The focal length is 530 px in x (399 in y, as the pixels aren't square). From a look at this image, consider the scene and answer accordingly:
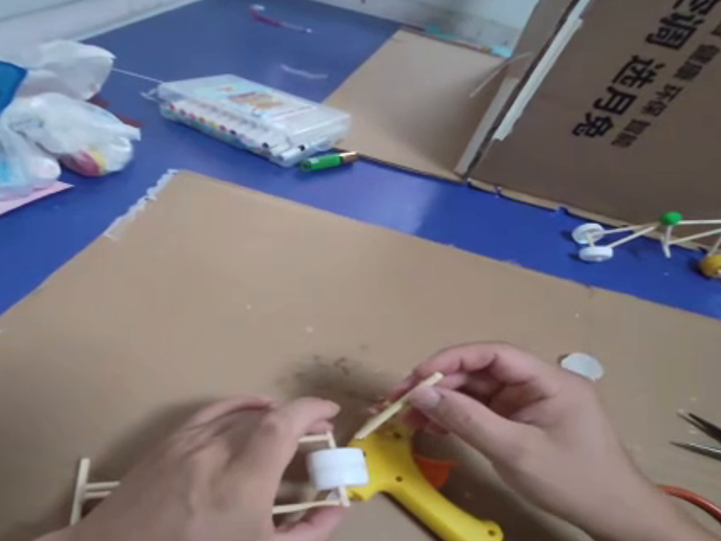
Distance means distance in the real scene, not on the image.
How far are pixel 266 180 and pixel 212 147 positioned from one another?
9.3 cm

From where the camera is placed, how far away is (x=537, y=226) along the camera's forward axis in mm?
674

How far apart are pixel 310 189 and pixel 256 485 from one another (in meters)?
0.487

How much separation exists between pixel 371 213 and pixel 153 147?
284 millimetres

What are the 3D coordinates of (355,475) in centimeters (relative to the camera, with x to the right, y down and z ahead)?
(-0.3, 15.0, 27.6)

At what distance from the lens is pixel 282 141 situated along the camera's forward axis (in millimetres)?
640

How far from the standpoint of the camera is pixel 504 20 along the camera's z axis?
1.230 meters

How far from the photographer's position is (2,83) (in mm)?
483

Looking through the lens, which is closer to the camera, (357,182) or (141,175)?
(141,175)

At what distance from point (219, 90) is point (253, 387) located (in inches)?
20.53

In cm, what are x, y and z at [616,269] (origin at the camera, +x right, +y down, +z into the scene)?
(28.9, 0.2, 63.9)

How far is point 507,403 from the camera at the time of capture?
0.900ft

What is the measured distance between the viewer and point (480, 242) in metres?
0.621

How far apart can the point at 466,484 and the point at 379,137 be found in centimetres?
59.8

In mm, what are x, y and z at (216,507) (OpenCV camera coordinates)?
(-61, 134, 206)

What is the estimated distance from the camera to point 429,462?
0.333 meters

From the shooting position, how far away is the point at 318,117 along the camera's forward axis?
688 millimetres

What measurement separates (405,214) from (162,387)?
399mm

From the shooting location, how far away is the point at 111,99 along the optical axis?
2.210 ft
